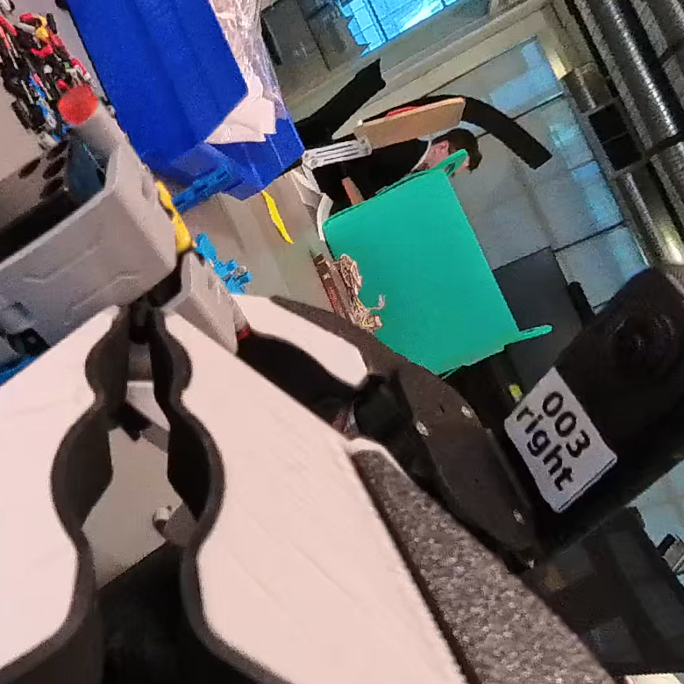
point [566, 637] or point [239, 426] nearer to camera
Answer: point [566, 637]
How much larger is the depth of point [502, 436] than that of point [173, 377], in millimeters?
Answer: 162 millimetres
Tell me how far into the scene point [535, 157] sits, measured from the camera. Report lengths in millimeters.
Answer: 1735 millimetres
